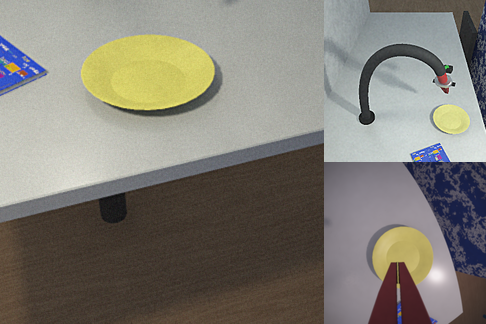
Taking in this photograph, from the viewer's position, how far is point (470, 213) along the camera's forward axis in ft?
1.604

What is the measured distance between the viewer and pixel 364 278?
28.2cm

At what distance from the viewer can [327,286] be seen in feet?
0.803

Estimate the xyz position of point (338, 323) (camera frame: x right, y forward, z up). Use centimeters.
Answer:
(-27.8, 23.3, -34.8)

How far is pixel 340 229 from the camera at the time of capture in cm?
27.3

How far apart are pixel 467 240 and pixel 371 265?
0.659 meters

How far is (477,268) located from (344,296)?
84.2 centimetres

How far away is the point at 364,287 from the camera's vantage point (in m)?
0.279

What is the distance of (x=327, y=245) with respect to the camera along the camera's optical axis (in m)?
0.258

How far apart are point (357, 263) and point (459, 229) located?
2.296 ft

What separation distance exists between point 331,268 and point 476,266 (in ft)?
2.895

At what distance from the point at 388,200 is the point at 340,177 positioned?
9.80 inches

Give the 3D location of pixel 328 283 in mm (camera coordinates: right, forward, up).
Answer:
(-274, 247, -151)

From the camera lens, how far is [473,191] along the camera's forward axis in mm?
398

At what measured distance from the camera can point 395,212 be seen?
0.318 meters

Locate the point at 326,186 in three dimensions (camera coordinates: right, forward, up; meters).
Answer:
(-0.331, 0.260, 0.243)

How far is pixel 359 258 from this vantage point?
283 millimetres

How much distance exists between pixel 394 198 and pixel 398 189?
0.045 meters
